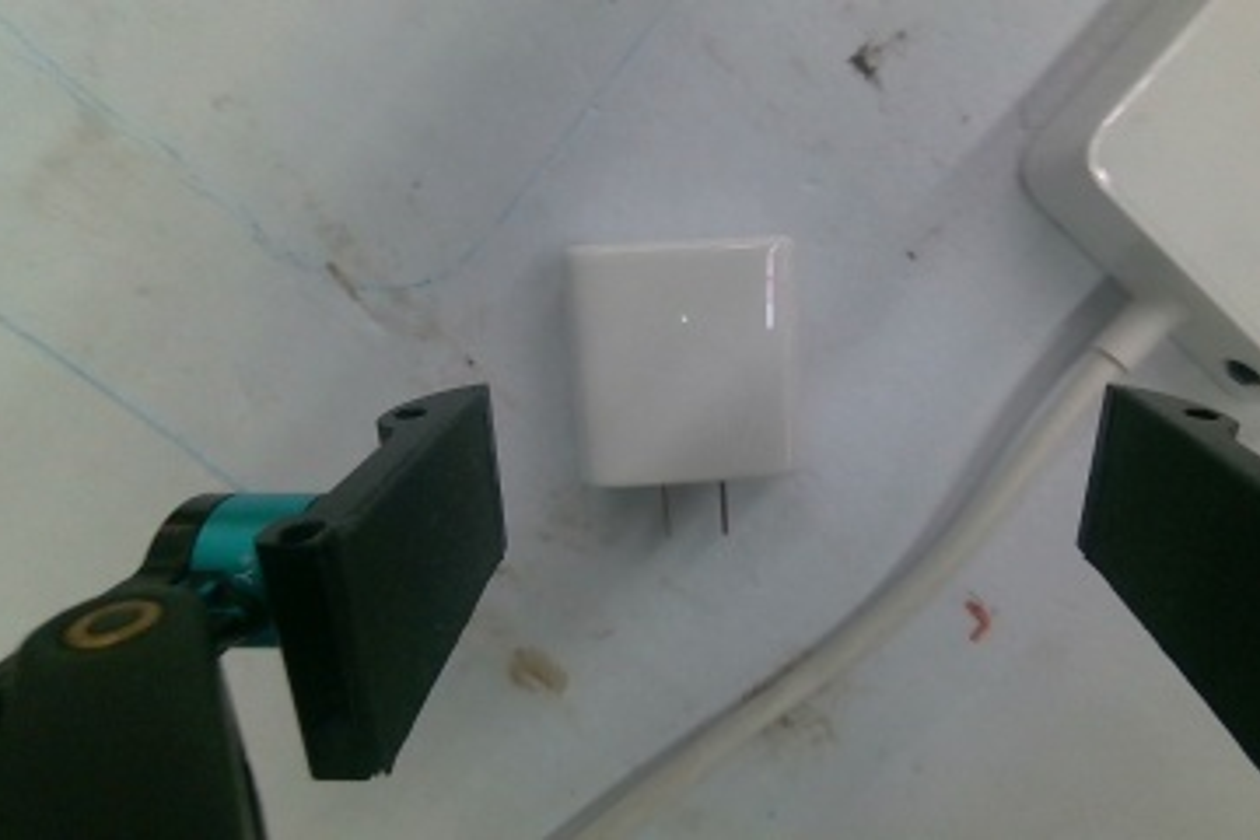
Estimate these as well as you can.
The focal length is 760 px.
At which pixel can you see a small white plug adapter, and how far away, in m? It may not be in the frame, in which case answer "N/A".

<684, 362>, 0.15m

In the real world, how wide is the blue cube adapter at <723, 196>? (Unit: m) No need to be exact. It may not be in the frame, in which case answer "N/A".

N/A

